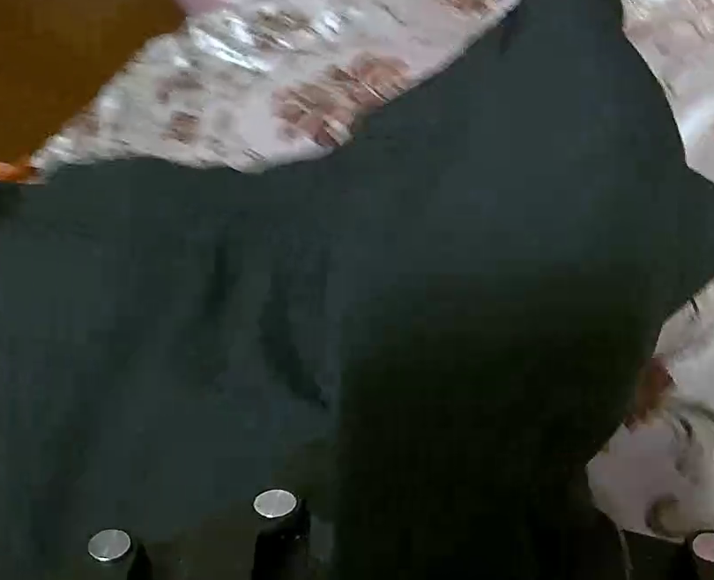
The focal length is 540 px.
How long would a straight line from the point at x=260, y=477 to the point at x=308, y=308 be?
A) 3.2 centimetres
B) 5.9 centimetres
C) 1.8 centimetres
B) 5.9 centimetres
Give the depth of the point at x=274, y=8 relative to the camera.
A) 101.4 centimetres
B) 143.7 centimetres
A) 101.4 centimetres
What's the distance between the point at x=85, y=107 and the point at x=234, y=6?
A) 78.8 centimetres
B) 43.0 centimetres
B) 43.0 centimetres
